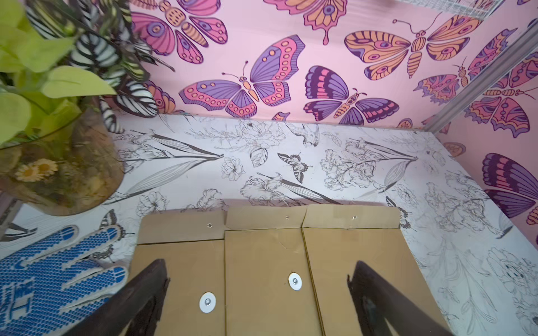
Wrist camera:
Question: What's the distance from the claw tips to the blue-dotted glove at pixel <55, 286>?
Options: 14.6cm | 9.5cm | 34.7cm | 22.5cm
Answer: 34.7cm

